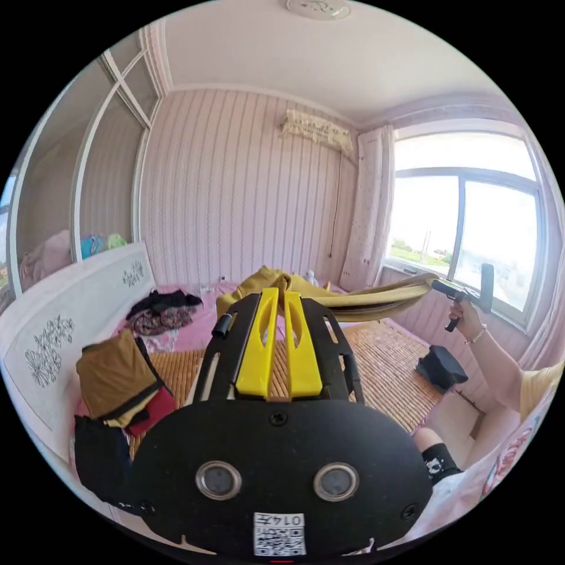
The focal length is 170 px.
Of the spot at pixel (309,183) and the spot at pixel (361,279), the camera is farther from the spot at pixel (361,279).
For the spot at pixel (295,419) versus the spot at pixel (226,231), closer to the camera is the spot at pixel (295,419).
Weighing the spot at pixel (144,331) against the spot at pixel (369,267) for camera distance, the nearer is the spot at pixel (144,331).
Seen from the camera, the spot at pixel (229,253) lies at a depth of 1.99 m.
